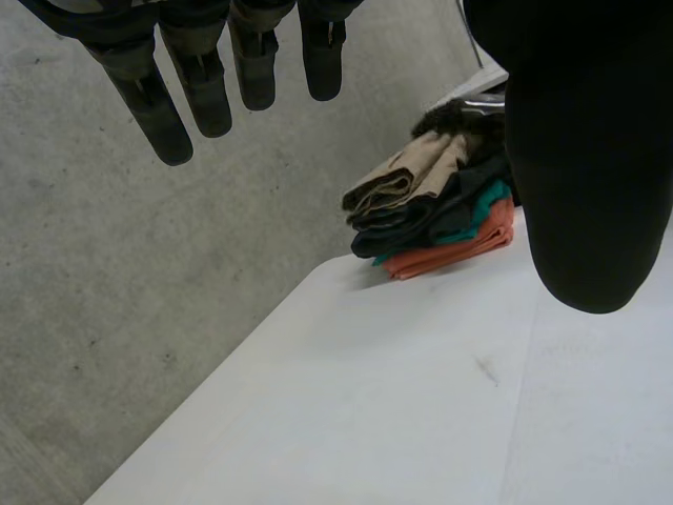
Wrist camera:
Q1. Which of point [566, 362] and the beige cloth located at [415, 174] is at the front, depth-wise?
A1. point [566, 362]

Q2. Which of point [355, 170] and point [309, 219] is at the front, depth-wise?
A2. point [309, 219]

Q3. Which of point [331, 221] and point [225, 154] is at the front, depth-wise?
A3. point [225, 154]

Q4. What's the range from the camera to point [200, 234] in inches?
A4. approx. 30.6 inches

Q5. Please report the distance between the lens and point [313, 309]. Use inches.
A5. approx. 30.0 inches

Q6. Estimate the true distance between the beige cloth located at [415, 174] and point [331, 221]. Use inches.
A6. approx. 19.8 inches

